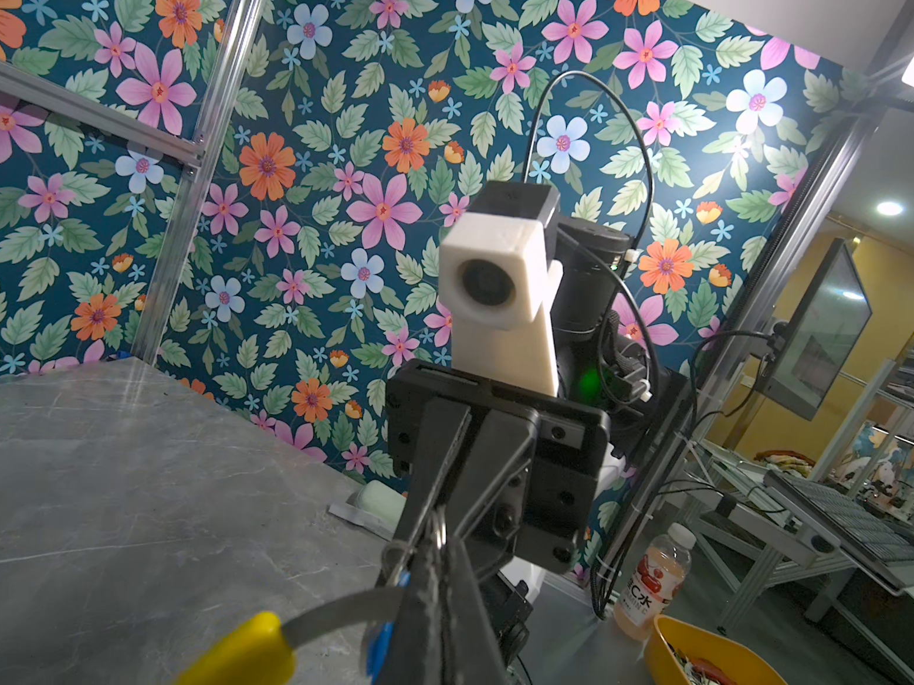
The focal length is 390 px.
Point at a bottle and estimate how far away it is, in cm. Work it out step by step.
Location: (664, 563)
Edge pixels: (627, 633), (686, 528)
Apparent size = sqrt((686 - 627)^2 + (633 - 528)^2) = 120 px
True size ≈ 19.8 cm
Distance from the camera = focal length * true size / apparent size = 390 * 19.8 / 120 = 64.3 cm
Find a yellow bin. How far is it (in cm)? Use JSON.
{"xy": [699, 644], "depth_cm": 67.0}
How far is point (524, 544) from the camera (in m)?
0.175
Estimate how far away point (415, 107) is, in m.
0.703
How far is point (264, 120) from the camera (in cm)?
75.2
